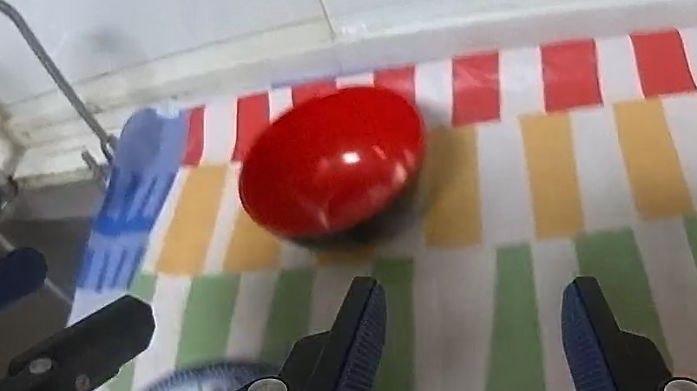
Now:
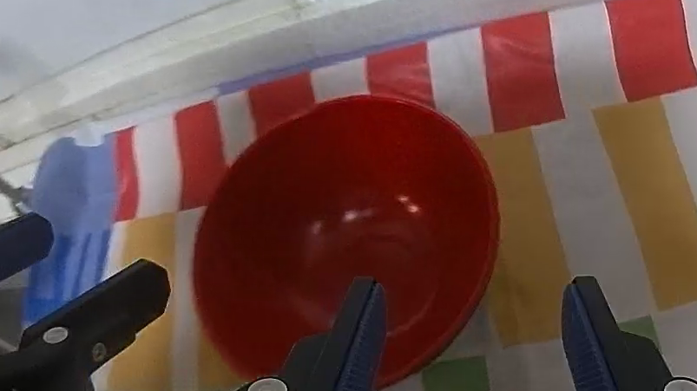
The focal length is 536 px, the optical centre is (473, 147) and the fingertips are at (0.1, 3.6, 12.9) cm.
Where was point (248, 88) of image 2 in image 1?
[292, 86]
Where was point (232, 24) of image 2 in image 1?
[284, 42]
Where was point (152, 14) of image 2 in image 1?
[227, 27]
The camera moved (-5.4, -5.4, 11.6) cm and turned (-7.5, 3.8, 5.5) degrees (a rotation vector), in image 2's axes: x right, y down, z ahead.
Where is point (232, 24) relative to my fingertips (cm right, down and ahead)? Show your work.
In image 1: (284, 42)
Lens distortion: too large to triangulate
Depth ≈ 28.4 cm
Right of the camera ≈ -14.1 cm
Down from the camera ≈ -7.2 cm
From the fingertips = (right, down, depth) − fingertips = (-14.1, -7.2, 28.4) − (0.1, 3.6, 12.9) = (-14.2, -10.8, 15.5) cm
Between the fingers? no
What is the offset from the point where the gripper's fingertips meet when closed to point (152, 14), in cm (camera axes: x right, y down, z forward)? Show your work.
In image 1: (227, 27)
Lens distortion: too large to triangulate
Depth ≈ 27.1 cm
Right of the camera ≈ -19.2 cm
Down from the camera ≈ -8.0 cm
From the fingertips = (right, down, depth) − fingertips = (-19.2, -8.0, 27.1) − (0.1, 3.6, 12.9) = (-19.3, -11.6, 14.2) cm
Between the fingers? no
